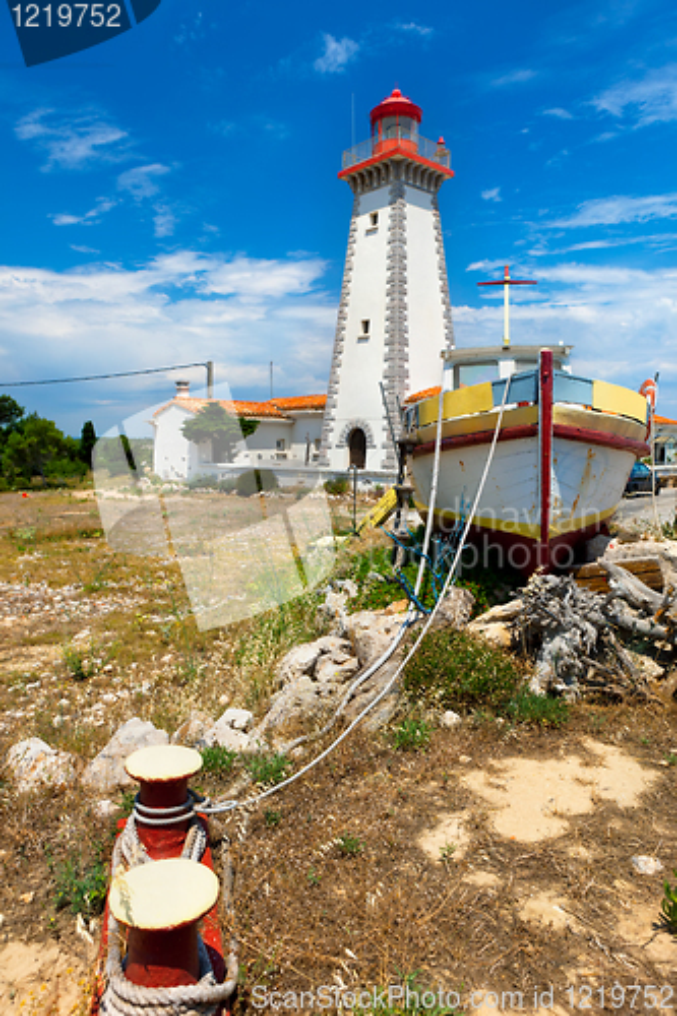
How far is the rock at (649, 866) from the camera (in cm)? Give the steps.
Endpoints: (632, 865), (662, 865)
True size ≈ 15.7 cm
Size in the image = 662 − 632 = 30 px
Focal length ≈ 600 px
Distance from the camera = focal length × true size / size in the image = 600 × 15.7 / 30 = 314.0 cm
